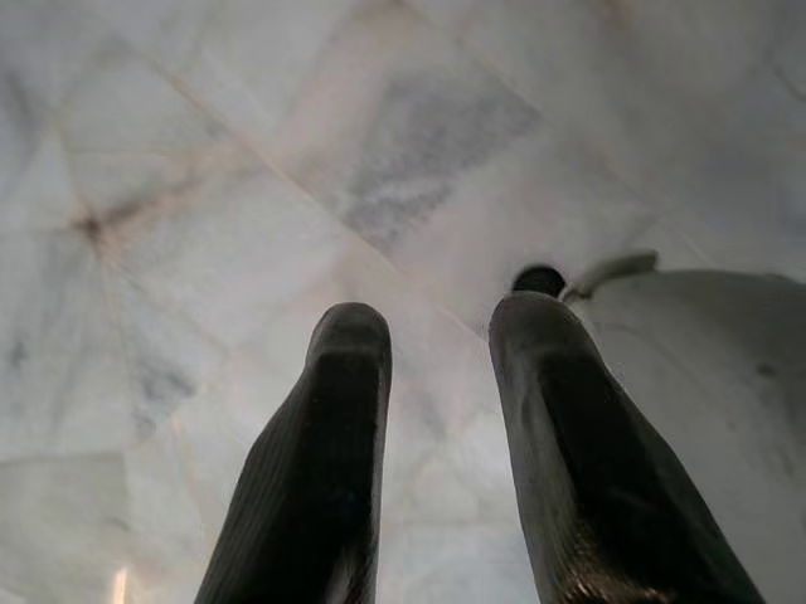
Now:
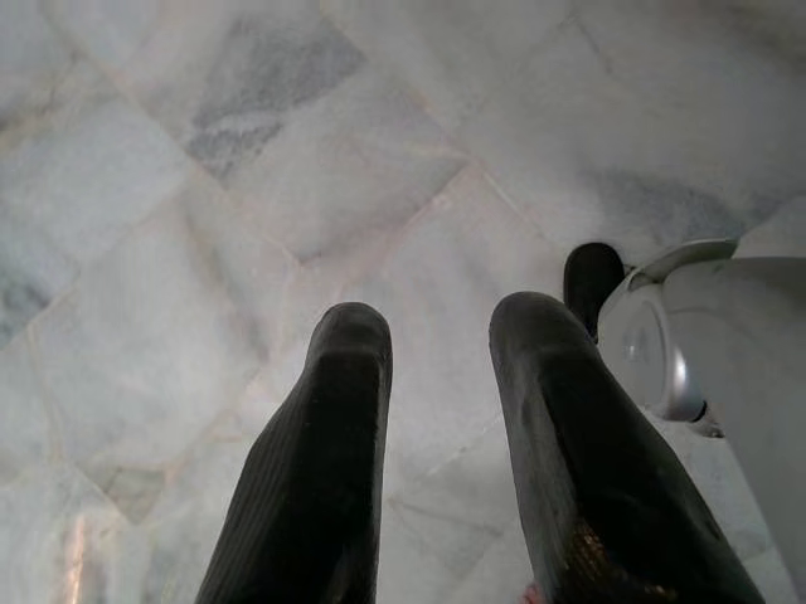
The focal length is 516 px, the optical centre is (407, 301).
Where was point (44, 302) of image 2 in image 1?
[190, 390]
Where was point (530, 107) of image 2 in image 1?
[722, 157]
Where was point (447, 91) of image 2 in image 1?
[630, 144]
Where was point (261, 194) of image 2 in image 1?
[429, 263]
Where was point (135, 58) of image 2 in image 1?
[281, 128]
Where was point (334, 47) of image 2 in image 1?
[503, 105]
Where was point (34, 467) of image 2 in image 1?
[187, 563]
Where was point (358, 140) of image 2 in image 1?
[535, 201]
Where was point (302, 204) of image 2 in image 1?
[476, 271]
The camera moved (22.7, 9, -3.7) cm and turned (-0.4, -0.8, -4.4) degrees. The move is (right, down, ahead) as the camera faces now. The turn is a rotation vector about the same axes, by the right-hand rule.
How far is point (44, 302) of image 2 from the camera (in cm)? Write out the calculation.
In image 1: (190, 390)
Lens distortion: small
Without the rotation = (190, 390) rotated by (0.4, 0.8, 4.4) degrees = (193, 369)
Disparity in x = 193 - 44 = 149 px
Pixels from centre = 193 - 407 = -214 px
Depth = (focal length * move right - pixels from centre * move ahead) / disparity = (516 * 22.7 - (-214) * (-3.7)) / 149 = (11713.2 - 791.8) / 149 = 10921.4 / 149 = 73.3 cm
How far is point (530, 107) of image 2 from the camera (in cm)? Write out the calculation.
In image 1: (722, 157)
Lens distortion: small
Without the rotation = (722, 157) rotated by (0.4, 0.8, 4.4) degrees = (743, 177)
Disparity in x = 743 - 530 = 213 px
Pixels from centre = 743 - 407 = 336 px
Depth = (focal length * move right - pixels from centre * move ahead) / disparity = (516 * 22.7 - 336 * (-3.7)) / 213 = (11713.2 - (-1243.2)) / 213 = 12956.4 / 213 = 60.8 cm
